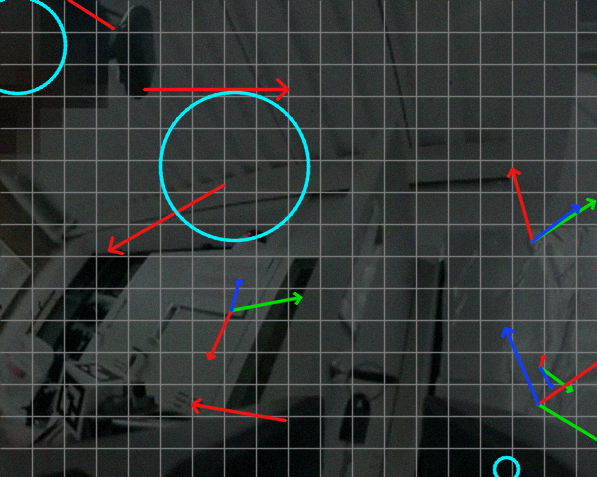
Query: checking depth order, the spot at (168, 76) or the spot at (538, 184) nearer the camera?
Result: The spot at (538, 184).
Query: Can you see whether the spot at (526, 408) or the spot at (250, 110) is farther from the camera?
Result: The spot at (250, 110).
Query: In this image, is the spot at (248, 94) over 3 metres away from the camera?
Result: Nope.
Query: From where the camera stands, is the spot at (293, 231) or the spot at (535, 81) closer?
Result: The spot at (535, 81).
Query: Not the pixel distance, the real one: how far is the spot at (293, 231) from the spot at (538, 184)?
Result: 1.22 metres.
